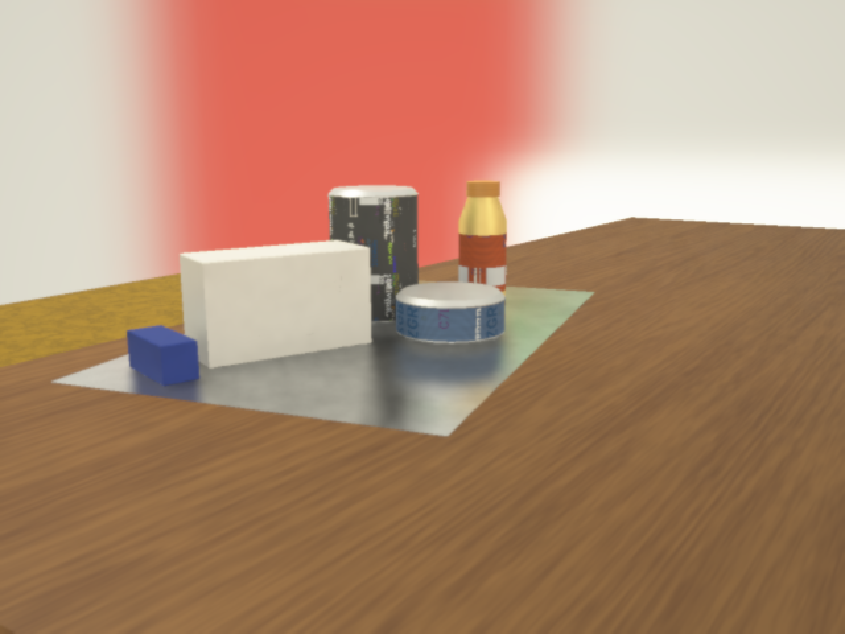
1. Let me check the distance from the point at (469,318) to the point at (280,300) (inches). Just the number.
5.4
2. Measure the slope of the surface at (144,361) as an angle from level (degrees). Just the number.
90
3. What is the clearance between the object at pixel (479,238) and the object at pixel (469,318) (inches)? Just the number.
2.1
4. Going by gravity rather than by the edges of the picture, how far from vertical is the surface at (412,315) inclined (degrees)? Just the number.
0
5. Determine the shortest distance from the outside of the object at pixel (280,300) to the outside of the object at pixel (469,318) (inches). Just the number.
0.9
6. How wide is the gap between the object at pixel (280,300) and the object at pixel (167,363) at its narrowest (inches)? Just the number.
0.6
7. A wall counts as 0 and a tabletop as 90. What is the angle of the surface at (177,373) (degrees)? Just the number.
0
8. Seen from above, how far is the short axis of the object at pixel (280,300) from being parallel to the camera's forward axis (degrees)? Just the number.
33
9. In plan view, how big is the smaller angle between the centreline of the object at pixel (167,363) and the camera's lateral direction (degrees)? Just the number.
50
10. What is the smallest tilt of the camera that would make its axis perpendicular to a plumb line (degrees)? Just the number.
13
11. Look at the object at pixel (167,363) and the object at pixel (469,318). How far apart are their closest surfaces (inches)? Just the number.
6.4
